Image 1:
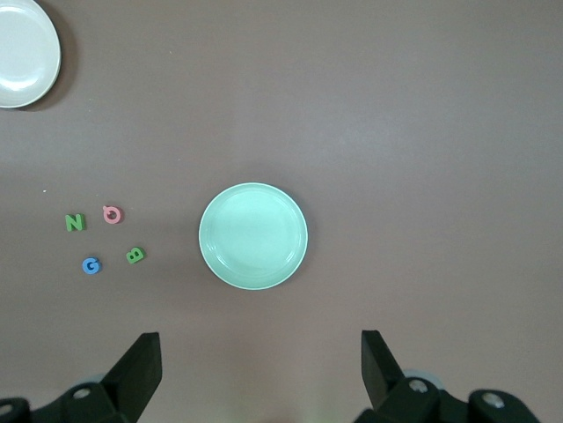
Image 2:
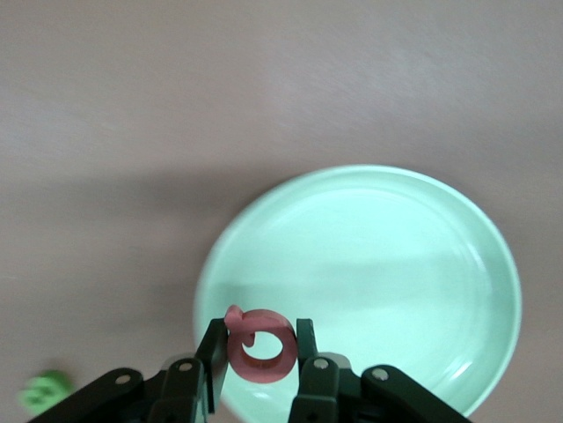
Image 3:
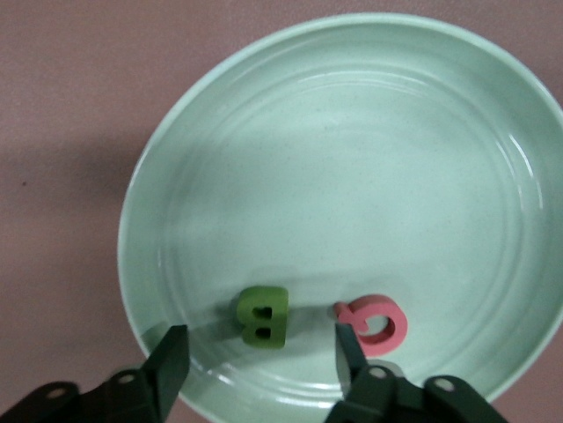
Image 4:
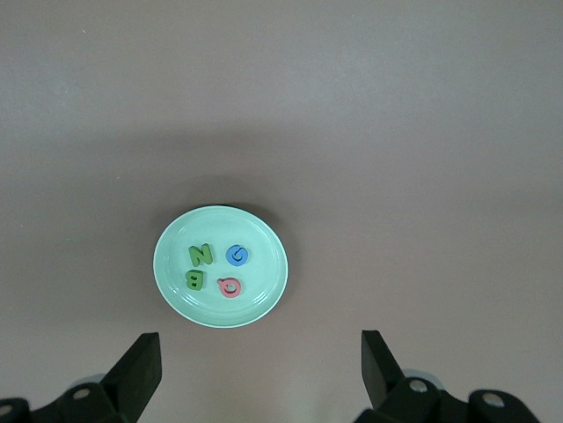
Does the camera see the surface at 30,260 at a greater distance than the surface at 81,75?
Yep

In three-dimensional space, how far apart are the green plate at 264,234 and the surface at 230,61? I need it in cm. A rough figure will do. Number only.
24

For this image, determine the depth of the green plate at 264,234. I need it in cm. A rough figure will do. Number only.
51

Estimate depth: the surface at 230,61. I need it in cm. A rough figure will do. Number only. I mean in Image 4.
44

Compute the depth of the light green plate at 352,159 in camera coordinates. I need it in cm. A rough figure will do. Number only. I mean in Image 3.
15

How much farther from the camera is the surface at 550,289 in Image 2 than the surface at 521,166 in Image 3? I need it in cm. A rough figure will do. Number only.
8

